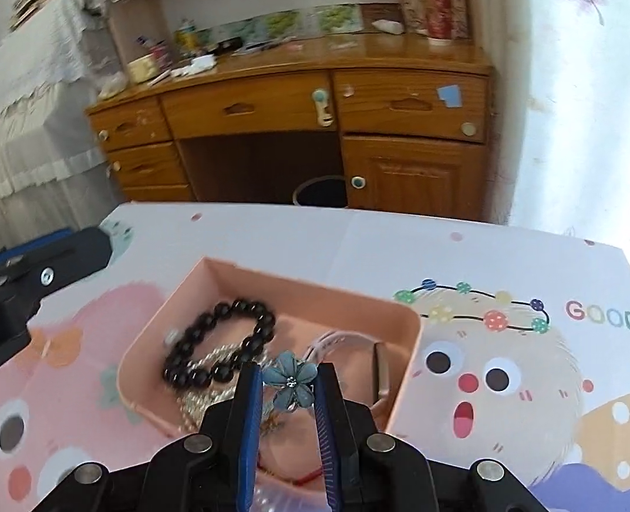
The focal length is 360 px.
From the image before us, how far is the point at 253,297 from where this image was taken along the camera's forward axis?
0.927 ft

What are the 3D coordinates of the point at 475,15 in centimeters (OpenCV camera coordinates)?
(42.5, -63.0, 71.8)

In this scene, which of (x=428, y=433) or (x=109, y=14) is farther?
(x=109, y=14)

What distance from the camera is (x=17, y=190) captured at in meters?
1.167

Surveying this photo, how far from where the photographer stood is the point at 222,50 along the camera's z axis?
105.9 cm

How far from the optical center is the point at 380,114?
2.442 ft

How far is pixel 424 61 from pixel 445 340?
2.021ft

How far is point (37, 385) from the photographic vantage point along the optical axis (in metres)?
0.256

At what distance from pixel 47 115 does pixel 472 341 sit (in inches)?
53.06

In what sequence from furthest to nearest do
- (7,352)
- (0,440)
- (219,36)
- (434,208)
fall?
(219,36) > (434,208) > (0,440) > (7,352)

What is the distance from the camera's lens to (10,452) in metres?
0.200

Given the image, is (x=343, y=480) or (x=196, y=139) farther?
(x=196, y=139)

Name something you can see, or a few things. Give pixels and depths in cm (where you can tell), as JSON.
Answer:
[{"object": "pink tray", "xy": [393, 308], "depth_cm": 22.2}, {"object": "black bead bracelet", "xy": [220, 342]}, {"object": "blue flower ornament", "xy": [290, 387], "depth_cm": 12.0}, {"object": "red cord", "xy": [304, 479]}]

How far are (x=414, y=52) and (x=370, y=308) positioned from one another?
706 mm

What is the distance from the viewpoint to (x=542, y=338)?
0.231 metres

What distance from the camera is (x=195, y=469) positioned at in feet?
0.199

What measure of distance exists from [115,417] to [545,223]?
53.2 cm

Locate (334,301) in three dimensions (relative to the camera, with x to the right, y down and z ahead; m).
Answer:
(0.014, 0.030, 0.243)
